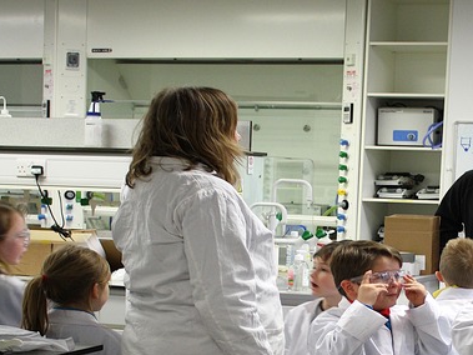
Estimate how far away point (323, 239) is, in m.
4.371
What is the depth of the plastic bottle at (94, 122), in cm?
372.7
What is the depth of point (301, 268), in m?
4.074
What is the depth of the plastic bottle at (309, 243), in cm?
443.4
